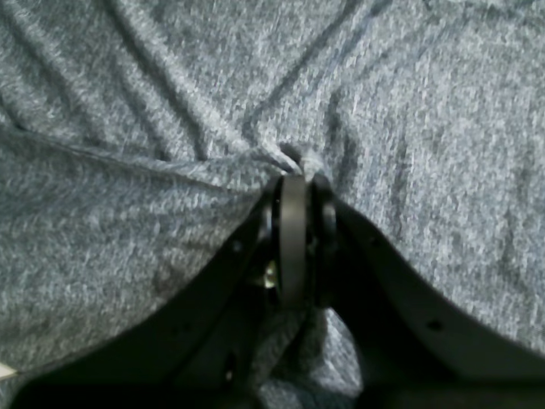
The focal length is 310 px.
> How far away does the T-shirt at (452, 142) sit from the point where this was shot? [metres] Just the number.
0.154
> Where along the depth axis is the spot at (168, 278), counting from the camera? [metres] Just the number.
0.162
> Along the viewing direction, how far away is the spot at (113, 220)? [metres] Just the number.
0.171
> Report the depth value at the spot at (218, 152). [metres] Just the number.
0.168
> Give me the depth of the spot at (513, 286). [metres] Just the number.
0.141
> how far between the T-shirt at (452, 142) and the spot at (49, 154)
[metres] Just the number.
0.216
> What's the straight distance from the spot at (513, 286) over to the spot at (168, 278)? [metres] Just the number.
0.171
